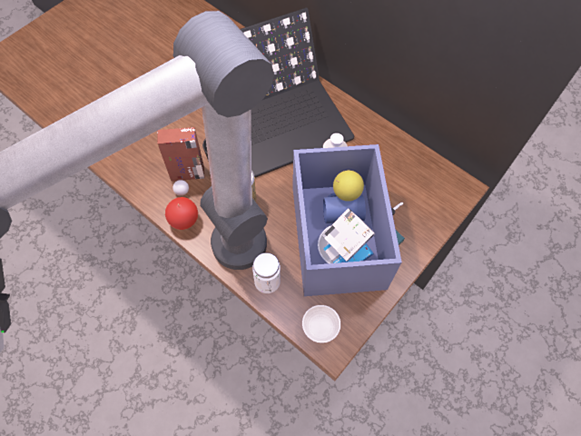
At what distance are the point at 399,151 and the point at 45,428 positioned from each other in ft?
5.203

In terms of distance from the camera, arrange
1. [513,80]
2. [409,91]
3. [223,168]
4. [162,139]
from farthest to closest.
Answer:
[409,91]
[162,139]
[513,80]
[223,168]

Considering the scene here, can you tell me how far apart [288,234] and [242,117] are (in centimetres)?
53.0

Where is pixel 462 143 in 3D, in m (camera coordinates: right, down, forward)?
(0.456, -0.196, 1.399)

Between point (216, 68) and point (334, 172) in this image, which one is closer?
point (216, 68)

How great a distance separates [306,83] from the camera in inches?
59.95

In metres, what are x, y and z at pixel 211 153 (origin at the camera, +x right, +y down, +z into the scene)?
(-0.136, -0.111, 0.913)

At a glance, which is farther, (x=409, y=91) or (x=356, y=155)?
(x=409, y=91)

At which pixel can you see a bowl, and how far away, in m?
(321, 323), 1.211 m

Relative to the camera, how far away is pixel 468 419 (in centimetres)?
194.3

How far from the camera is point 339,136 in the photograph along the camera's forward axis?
4.238 ft

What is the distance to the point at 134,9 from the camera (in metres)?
1.672

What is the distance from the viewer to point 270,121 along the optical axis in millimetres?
1462

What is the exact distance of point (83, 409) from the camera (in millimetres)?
1942

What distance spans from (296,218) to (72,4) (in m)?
1.050

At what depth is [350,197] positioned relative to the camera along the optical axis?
1248 millimetres

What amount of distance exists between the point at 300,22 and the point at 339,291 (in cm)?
72.9

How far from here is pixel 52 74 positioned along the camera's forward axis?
60.90 inches

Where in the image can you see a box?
[181,153]
